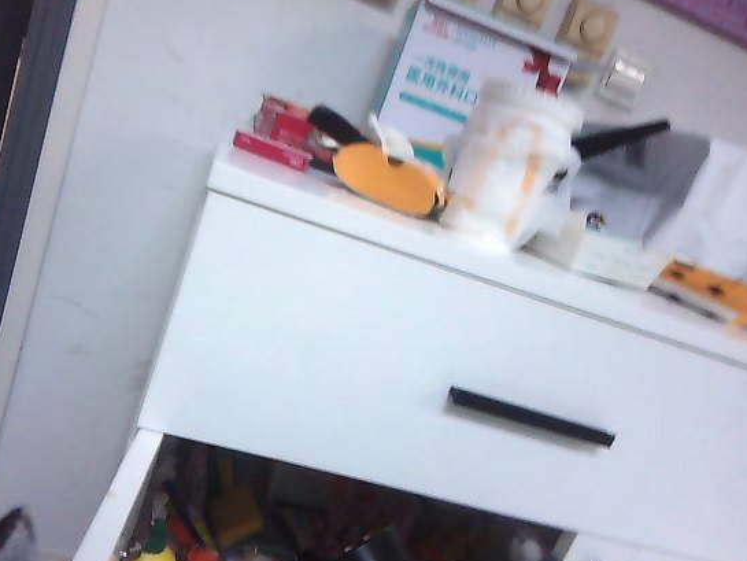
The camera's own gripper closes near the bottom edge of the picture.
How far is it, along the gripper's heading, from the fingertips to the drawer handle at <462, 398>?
Approximately 31.9 centimetres.
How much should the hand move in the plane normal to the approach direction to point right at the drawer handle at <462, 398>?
Go 11.2 centimetres to the right and 23.2 centimetres down.
